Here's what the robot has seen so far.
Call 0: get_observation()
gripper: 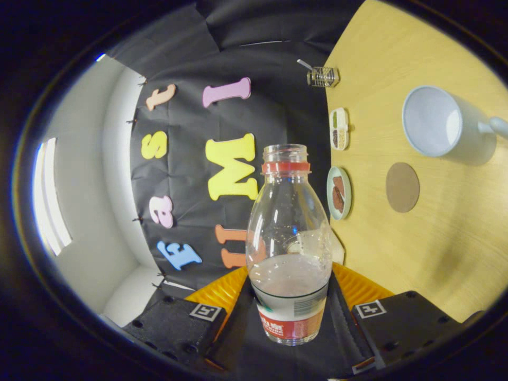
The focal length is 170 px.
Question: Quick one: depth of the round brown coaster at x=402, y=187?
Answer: approx. 0.212 m

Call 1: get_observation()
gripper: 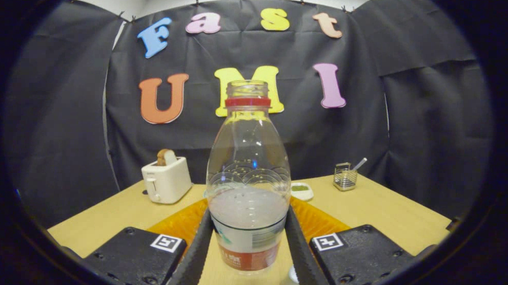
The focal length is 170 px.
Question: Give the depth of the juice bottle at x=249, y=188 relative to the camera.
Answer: approx. 0.094 m

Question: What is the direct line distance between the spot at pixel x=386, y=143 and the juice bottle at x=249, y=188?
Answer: approx. 1.166 m

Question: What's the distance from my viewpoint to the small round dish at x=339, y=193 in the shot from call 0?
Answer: approx. 0.532 m

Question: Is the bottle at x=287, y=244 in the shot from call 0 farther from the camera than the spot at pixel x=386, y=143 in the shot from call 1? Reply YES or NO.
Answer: NO

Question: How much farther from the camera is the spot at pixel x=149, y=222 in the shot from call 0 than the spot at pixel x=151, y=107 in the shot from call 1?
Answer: 0.222 m

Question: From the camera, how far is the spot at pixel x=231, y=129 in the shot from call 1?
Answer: approx. 0.101 m

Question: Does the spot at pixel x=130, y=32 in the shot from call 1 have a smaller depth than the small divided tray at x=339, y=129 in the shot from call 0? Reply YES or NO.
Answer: NO

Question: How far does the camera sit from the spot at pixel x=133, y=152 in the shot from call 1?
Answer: approx. 0.792 m

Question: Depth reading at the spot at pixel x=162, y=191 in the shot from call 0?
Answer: approx. 0.954 m

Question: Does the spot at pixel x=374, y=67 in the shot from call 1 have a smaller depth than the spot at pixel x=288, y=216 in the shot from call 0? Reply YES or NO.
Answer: NO

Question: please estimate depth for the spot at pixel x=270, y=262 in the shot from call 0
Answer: approx. 0.095 m

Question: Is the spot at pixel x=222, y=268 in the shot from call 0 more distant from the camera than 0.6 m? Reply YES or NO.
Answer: YES

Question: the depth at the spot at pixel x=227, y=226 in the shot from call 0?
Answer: approx. 0.908 m

